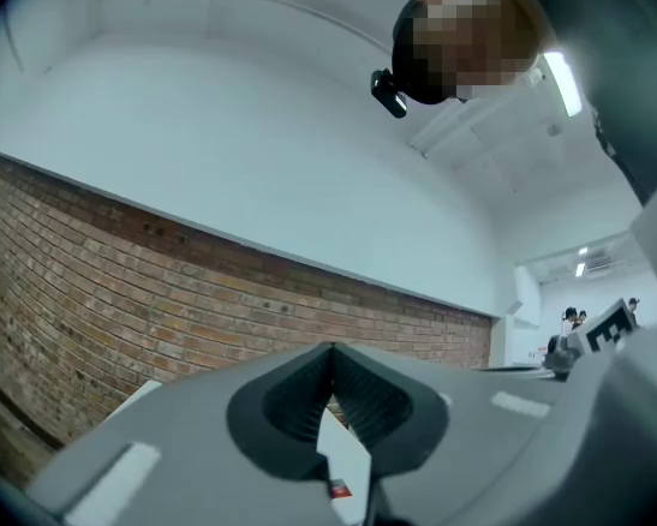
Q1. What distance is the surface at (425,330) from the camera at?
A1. Maybe 44.7 in.

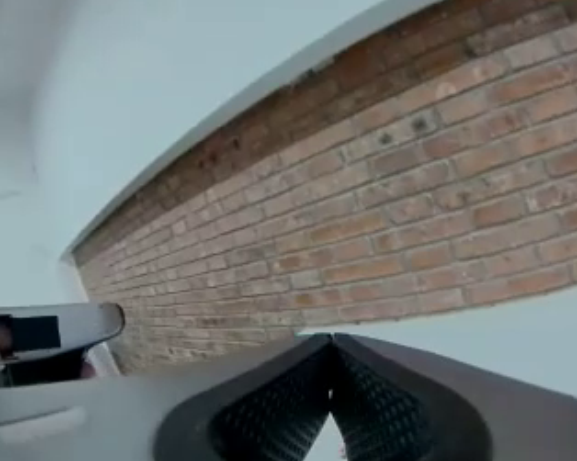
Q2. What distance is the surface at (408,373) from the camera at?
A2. Maybe 2.9 in.

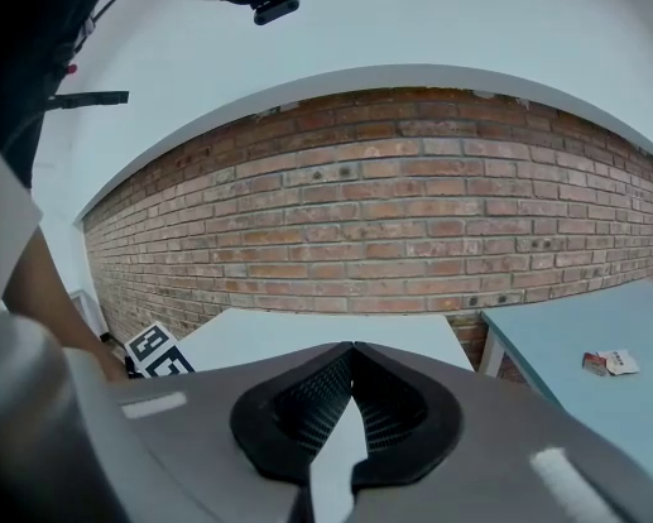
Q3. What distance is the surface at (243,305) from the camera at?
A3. Maybe 27.7 in.

